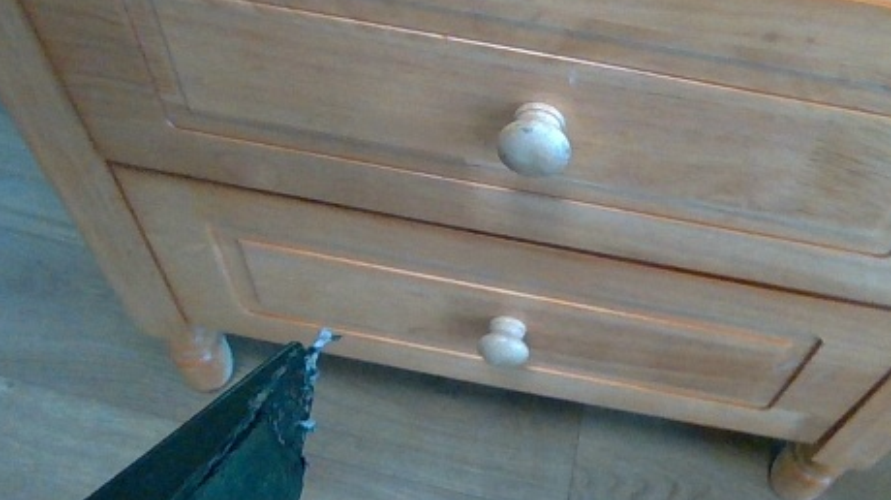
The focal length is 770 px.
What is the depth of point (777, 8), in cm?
22.6
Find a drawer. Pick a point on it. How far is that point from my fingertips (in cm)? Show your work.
Where the fingertips would meet: pixel (609, 362), depth ≈ 10.0 cm
Drawer: pixel (684, 345), depth ≈ 37.9 cm
Ahead = object depth - fingertip depth = 37.9 - 10.0 = 27.9 cm
Right of the fingertips ≈ 5.9 cm
Down from the fingertips ≈ 5.4 cm
Total distance = √(ahead² + right² + down²) = √(27.9² + 5.9² + 5.4²) = 29.0 cm
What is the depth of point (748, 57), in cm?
24.1
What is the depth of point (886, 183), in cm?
27.2
